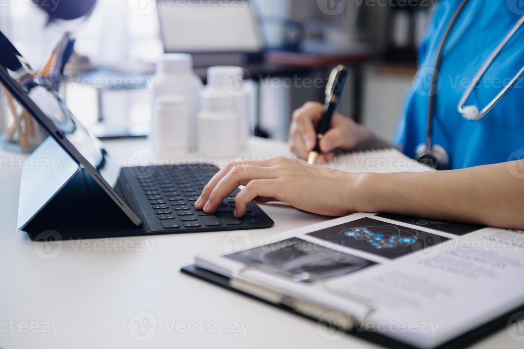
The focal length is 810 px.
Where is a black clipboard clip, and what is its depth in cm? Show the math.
Location: (295, 301)
Edge pixels: (234, 274), (365, 319)
Size in the image = √((365 - 234)² + (319 - 274)²) = 139 px
Actual size ≈ 11.0 cm
Distance = focal length × actual size / size in the image = 810 × 11.0 / 139 = 64.1 cm
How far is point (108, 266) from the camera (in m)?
0.70
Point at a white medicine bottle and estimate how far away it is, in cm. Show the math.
Location: (182, 86)
Edge pixels: (173, 53), (188, 150)
Size in the image = √((188 - 173)² + (150 - 53)²) = 98 px
Actual size ≈ 12.4 cm
Distance = focal length × actual size / size in the image = 810 × 12.4 / 98 = 102.5 cm
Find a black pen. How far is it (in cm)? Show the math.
Location: (329, 106)
Edge pixels: (312, 164), (342, 65)
Size in the image = √((342 - 312)² + (164 - 65)²) = 103 px
Actual size ≈ 12.9 cm
Distance = focal length × actual size / size in the image = 810 × 12.9 / 103 = 101.4 cm
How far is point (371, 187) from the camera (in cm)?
78.5
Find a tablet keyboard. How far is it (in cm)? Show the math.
Location: (181, 198)
Edge pixels: (129, 181), (270, 225)
Size in the image = √((270 - 129)² + (225 - 181)²) = 148 px
Actual size ≈ 15.0 cm
Distance = focal length × actual size / size in the image = 810 × 15.0 / 148 = 82.1 cm
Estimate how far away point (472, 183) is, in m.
0.77
